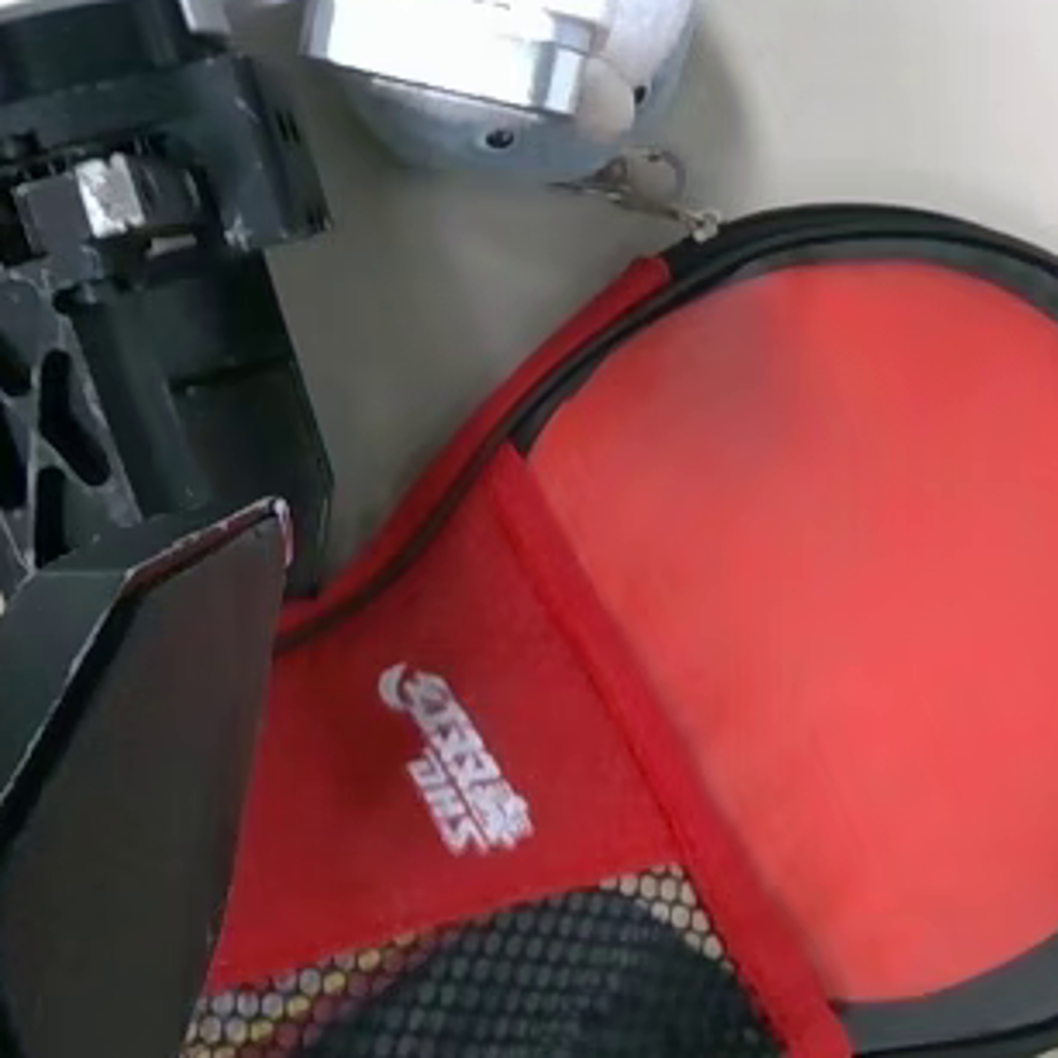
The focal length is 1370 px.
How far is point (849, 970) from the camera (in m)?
0.248
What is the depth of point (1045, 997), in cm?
25.1
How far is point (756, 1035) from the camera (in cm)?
23.7
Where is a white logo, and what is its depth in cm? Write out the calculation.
Location: (480, 811)
Endpoints: (404, 661), (498, 849)
Size in pixels = √((498 - 404)² + (849 - 661)²) = 210 px
Real size ≈ 3.7 cm
Distance from the camera = focal length × real size / size in pixels = 1370 × 3.7 / 210 = 24.1 cm
